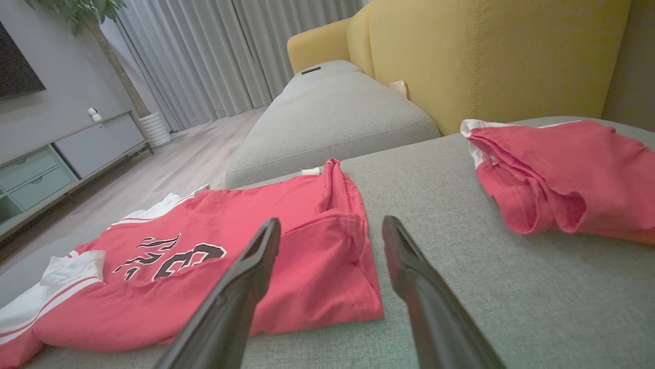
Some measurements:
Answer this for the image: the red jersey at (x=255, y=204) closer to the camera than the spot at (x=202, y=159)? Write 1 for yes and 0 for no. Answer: 1
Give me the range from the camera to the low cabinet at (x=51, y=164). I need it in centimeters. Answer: I'd say 174.3 cm.
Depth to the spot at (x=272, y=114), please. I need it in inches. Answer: Somewhere near 35.8 in.
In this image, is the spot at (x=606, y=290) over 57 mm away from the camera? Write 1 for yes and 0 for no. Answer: 1
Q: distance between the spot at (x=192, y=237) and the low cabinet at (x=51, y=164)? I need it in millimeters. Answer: About 2383 mm.
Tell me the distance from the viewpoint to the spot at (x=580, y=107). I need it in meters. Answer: The depth is 0.482 m.
